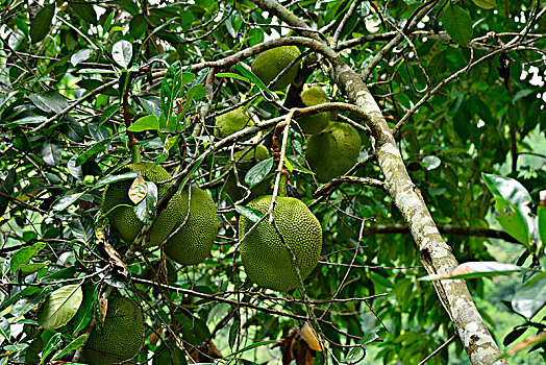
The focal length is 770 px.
Operator: Of point (340,140) and the green leaf at pixel (512,220), which sits deeper in the scene?
Robot: point (340,140)
Operator: Which one is closer up, the dried leaf at pixel (116,258) or point (228,127)?
Robot: the dried leaf at pixel (116,258)
Operator: distance camera point (263,264)
Robot: about 2.74 meters
Operator: Is the jackfruit at pixel (272,248) nearer than 2.1 meters to the camera or not? Return a boolean.
Robot: false
Operator: Are the camera and point (422,227) separated by more than 1 meter? Return a boolean.
Robot: true
Operator: Taking depth into account, what's the distance between the jackfruit at pixel (272,248) and the green leaf at pixel (512,220)?
Robot: about 1.15 meters
